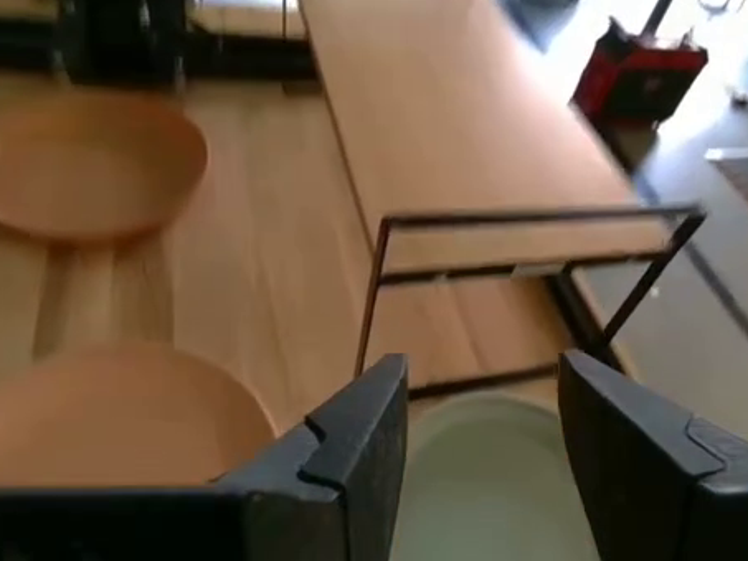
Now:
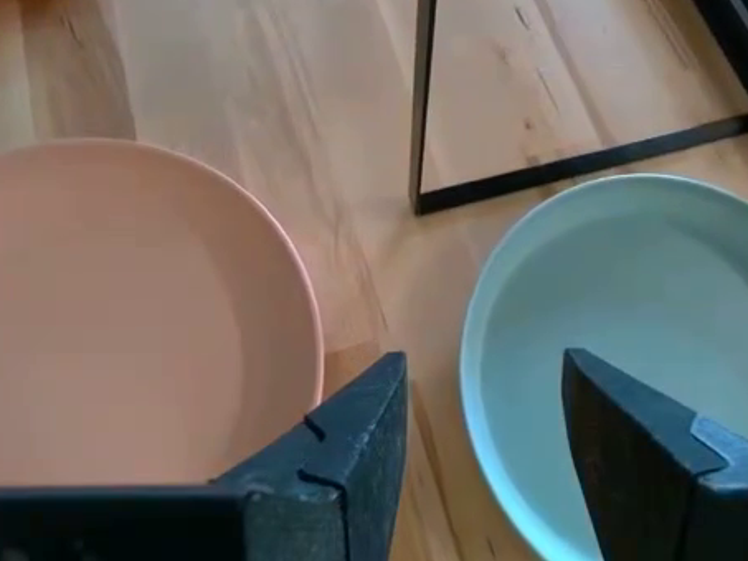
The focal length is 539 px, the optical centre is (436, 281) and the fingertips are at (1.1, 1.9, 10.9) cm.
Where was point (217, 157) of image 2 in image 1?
[225, 361]
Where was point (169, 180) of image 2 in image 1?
[194, 374]
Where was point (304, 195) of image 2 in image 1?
[280, 390]
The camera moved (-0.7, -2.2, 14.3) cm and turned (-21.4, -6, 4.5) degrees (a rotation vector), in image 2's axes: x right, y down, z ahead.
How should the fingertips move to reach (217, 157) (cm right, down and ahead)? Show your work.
Same point in image 1: (225, 361)
Lens distortion: small
Corrected for the turn = (225, 361) rotated by (21.4, 6, -4.5) degrees = (285, 172)
Disparity in x = 285 - 217 = 68 px
Pixels from centre = 285 - 436 = -151 px
Depth = (focal length * move right - pixels from centre * move ahead) / disparity = (539 * (-0.7) - (-151) * 14.3) / 68 = (-377.3 - (-2159.3)) / 68 = 1782 / 68 = 26.2 cm
Right of the camera ≈ -10.8 cm
Down from the camera ≈ -6.1 cm
From the fingertips = (right, down, depth) - fingertips = (-10.8, -6.1, 26.2) - (1.1, 1.9, 10.9) = (-11.9, -8.0, 15.3) cm
Would the fingertips close on that exact spot? no
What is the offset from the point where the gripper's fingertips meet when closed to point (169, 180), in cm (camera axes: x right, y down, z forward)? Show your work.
Same point in image 1: (194, 374)
Lens distortion: small
Corrected for the turn = (194, 374) rotated by (21.4, 6, -4.5) degrees = (259, 187)
Disparity in x = 259 - 169 = 90 px
Pixels from centre = 259 - 436 = -177 px
Depth = (focal length * move right - pixels from centre * move ahead) / disparity = (539 * (-0.7) - (-177) * 14.3) / 90 = (-377.3 - (-2531.1)) / 90 = 2153.8 / 90 = 23.9 cm
Right of the camera ≈ -12.0 cm
Down from the camera ≈ -4.5 cm
From the fingertips = (right, down, depth) - fingertips = (-12.0, -4.5, 23.9) - (1.1, 1.9, 10.9) = (-13.1, -6.4, 13.0) cm
Would the fingertips close on that exact spot? no
